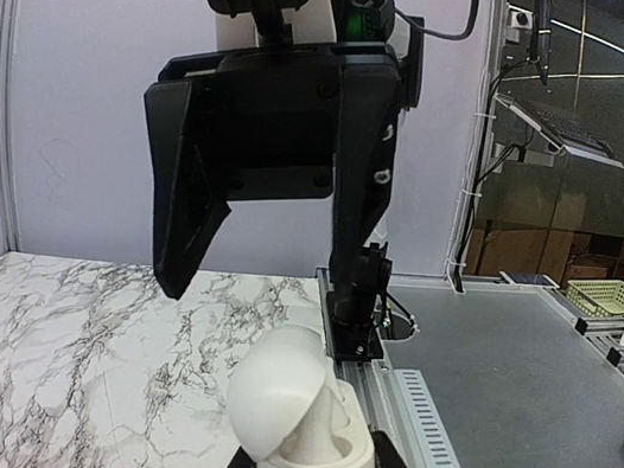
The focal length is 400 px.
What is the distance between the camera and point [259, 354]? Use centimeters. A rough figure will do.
Around 8 centimeters.

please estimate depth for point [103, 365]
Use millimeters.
Around 451 millimeters.

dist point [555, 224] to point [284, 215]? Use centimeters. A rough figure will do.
Around 259 centimeters.

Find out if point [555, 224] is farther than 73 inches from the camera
Yes.

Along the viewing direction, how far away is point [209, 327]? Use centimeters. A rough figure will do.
Around 57 centimeters.

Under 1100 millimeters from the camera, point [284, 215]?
Yes.

